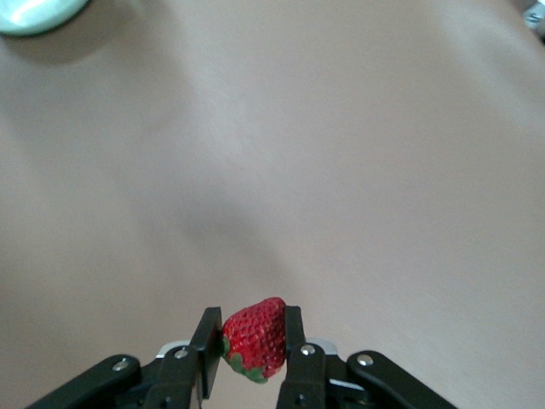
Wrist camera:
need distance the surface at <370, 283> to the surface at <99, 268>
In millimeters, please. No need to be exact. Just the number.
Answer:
271
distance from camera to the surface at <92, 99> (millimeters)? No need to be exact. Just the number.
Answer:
388
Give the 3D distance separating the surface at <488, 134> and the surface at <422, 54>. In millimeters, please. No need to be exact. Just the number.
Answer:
108
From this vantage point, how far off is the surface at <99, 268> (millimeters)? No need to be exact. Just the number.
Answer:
337
